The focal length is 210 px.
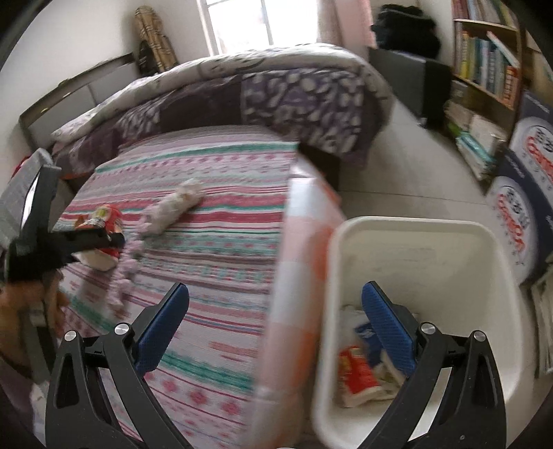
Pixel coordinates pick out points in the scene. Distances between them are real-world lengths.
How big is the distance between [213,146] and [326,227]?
0.26 m

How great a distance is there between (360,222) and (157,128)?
0.59 meters

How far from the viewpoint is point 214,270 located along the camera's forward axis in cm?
19.5

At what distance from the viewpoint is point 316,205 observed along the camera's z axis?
23.9 cm

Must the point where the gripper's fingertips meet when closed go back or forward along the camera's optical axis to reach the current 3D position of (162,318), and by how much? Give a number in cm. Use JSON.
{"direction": "back", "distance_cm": 5.4}

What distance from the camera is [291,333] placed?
0.505 ft

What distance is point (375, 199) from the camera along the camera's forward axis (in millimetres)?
586

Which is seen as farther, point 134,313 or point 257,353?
point 134,313

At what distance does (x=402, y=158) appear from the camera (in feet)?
2.30

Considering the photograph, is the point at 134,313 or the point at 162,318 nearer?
the point at 162,318

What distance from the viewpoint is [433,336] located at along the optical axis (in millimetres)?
55

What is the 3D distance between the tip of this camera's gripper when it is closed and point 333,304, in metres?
0.06

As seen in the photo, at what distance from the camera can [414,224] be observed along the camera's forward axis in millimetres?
195

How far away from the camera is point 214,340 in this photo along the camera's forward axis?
152mm

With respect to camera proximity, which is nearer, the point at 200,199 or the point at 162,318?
the point at 162,318

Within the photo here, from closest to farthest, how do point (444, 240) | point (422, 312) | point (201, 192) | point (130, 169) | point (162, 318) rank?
point (162, 318) → point (444, 240) → point (201, 192) → point (422, 312) → point (130, 169)

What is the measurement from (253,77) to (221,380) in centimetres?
55.0

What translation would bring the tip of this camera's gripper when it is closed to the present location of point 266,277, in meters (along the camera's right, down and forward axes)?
(-0.010, 0.008, 0.054)

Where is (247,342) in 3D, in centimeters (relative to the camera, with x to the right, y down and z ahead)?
(-2.2, 9.0, 14.8)

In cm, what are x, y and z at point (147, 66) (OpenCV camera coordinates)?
(-144.2, -179.1, 153.9)

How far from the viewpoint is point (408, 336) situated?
0.06 metres

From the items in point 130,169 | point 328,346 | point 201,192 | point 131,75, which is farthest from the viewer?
point 131,75

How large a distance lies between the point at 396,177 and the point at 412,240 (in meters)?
0.53

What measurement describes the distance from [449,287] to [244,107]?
54.3 cm

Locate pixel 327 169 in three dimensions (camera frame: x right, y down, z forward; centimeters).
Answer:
(13.9, -15.4, 55.5)

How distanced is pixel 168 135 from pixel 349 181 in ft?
1.81

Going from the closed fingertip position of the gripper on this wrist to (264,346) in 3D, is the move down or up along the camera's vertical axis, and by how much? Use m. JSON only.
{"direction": "down", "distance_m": 0.055}
